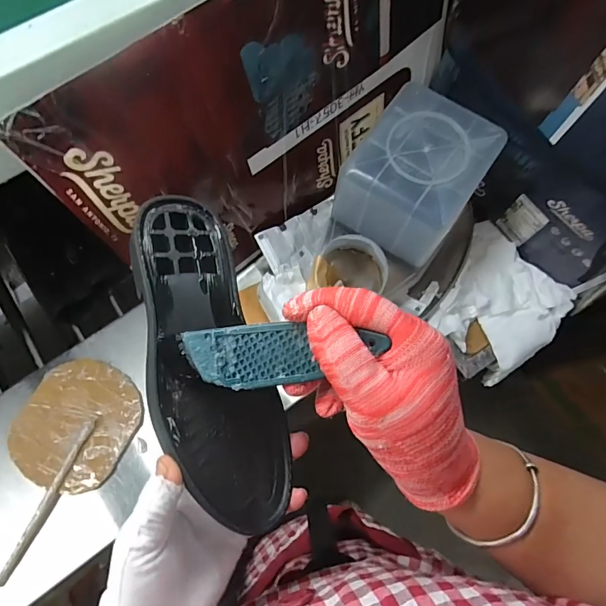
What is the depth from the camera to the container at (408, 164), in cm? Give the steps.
Edges: (458, 104), (370, 239)
Physical span across the line of sight ≈ 18.8 cm
Apparent span = √((458 - 370)² + (239 - 104)²) = 161 px
Focal length ≈ 430 px
Distance = focal length · physical span / apparent span = 430 · 18.8 / 161 = 50.2 cm
